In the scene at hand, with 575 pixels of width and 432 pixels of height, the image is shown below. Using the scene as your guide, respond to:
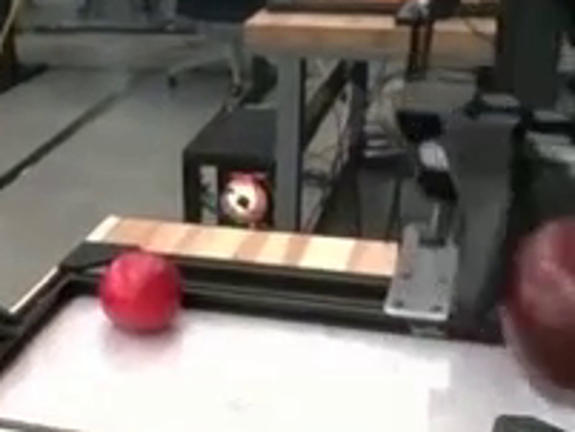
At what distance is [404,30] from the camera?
196.3 centimetres

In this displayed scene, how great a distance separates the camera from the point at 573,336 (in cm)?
27.0

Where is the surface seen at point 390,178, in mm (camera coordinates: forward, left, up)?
(2990, -307, 109)

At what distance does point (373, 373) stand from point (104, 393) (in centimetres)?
20.7

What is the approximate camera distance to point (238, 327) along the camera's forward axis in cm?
78.0

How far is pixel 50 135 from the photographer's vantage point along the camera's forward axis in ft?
12.920

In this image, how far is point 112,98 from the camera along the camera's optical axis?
4.491 meters

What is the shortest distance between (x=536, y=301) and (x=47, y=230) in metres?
2.852

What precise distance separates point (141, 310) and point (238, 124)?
1.732m

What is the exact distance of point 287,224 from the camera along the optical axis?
7.217 ft

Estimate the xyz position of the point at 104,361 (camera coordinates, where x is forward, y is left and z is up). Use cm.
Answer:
(72.1, 14.6, -11.6)

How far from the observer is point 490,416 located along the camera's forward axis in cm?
67.5

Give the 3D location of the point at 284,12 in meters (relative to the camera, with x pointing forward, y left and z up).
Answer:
(2.117, 0.016, 0.444)

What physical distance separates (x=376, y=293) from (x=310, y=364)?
0.111m

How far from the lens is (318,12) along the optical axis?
6.925 feet

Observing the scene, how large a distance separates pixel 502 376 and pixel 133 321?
0.292 m

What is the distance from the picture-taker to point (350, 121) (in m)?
2.870

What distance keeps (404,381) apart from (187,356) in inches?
6.69
